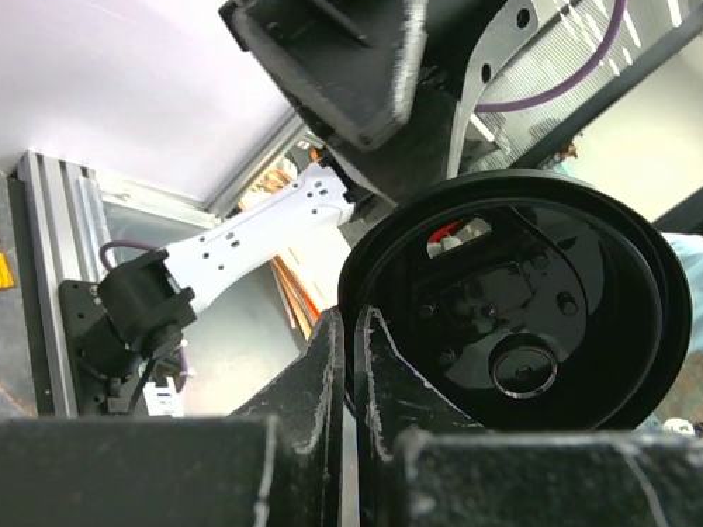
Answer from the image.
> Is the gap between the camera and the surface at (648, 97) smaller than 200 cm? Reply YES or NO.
NO
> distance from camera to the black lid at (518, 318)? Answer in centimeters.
about 15.2 cm
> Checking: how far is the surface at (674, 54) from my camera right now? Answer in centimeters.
about 381.6 cm
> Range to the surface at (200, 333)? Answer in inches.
about 28.8 in
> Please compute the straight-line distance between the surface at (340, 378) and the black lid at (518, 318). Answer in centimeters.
about 7.2 cm
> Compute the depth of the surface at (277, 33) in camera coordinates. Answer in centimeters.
about 18.2 cm
